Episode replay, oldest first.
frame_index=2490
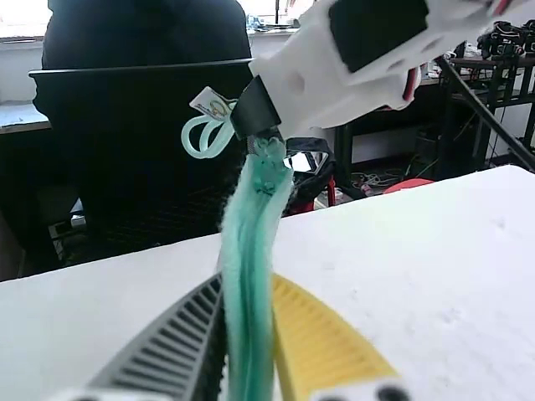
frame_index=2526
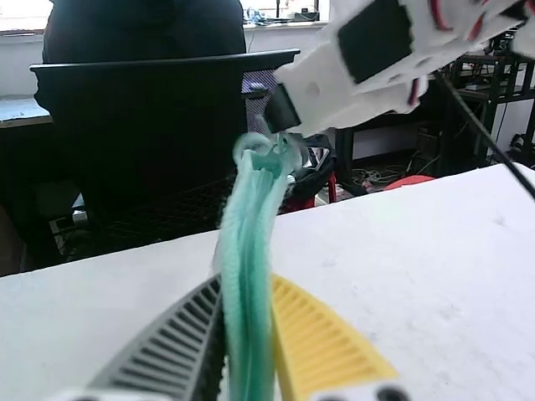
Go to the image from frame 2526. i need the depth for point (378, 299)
35.4 cm or so.

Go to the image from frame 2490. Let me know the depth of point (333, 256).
Its depth is about 41.2 cm.

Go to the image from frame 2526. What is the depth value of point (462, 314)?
It's about 34.2 cm away.

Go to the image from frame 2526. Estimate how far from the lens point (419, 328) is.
I'd say 32.7 cm.

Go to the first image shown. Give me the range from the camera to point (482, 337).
Roughly 32.2 cm.

